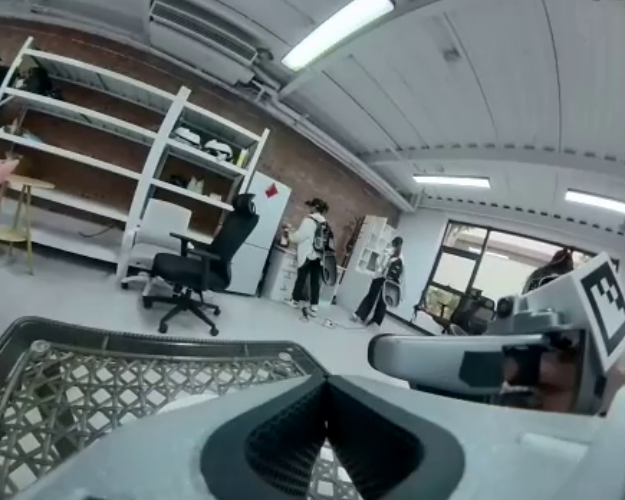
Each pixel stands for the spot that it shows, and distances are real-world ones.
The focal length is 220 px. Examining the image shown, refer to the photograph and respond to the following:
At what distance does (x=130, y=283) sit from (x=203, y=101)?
238.1 centimetres

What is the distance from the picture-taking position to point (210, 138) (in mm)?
2572

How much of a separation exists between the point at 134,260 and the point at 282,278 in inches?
71.79

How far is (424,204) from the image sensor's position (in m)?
4.776

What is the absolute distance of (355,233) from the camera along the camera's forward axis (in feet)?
14.828

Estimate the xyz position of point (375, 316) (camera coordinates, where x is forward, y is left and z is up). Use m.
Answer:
(3.473, -1.076, -1.135)

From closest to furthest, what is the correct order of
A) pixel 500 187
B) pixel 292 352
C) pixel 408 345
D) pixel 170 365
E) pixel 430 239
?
pixel 408 345
pixel 170 365
pixel 292 352
pixel 500 187
pixel 430 239

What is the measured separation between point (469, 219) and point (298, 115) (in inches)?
161.91

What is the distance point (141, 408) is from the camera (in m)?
0.210

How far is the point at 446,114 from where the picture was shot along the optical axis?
6.933 ft

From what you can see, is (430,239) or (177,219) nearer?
(177,219)

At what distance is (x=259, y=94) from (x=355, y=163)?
1873 mm

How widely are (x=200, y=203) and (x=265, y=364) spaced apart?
277.2 cm

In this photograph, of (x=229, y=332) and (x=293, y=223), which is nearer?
(x=229, y=332)

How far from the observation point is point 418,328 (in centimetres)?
422.6

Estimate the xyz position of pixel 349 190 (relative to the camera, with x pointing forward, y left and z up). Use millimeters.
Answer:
(4193, -729, 1189)

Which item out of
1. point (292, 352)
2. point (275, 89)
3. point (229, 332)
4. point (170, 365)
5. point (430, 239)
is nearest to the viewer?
point (170, 365)

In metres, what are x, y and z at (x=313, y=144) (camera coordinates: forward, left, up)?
(3.535, -0.012, 1.806)

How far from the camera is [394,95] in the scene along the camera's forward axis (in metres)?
2.217

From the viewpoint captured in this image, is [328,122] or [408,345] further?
[328,122]

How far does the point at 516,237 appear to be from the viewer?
3.366 metres

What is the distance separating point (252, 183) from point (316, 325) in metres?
1.902

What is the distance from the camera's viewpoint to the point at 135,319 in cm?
135.0
